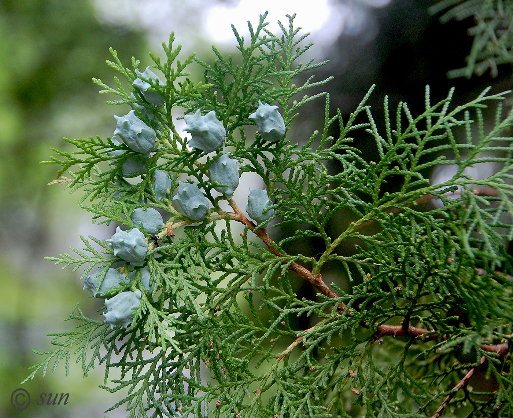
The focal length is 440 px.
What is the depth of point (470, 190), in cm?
14.3
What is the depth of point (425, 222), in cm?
15.1
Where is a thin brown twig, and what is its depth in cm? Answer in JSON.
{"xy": [277, 253], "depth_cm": 18.4}
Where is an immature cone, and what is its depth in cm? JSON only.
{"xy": [106, 282], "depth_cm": 15.4}
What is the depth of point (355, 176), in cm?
16.6
